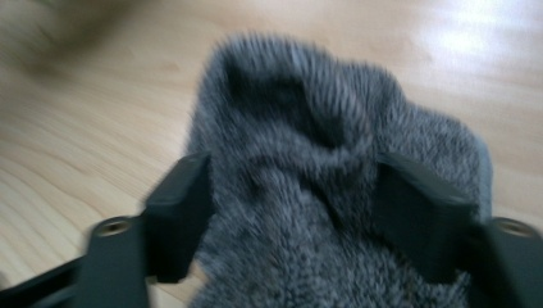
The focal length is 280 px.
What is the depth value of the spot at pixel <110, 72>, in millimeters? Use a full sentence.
The estimated depth of the spot at pixel <110, 72> from the camera is 216 mm.
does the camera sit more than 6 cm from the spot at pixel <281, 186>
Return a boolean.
True
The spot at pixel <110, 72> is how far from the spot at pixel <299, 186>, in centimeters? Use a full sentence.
The distance from the spot at pixel <299, 186> to the spot at pixel <110, 72> is 19 cm.
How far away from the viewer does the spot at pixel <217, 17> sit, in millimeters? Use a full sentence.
Along the camera's viewing axis, the spot at pixel <217, 17> is 227 mm out.
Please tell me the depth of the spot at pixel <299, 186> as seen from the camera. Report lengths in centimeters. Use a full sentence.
Along the camera's viewing axis, the spot at pixel <299, 186> is 11 cm out.
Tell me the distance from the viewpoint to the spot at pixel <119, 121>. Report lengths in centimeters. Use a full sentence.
The estimated depth of the spot at pixel <119, 121> from the camera is 19 cm.
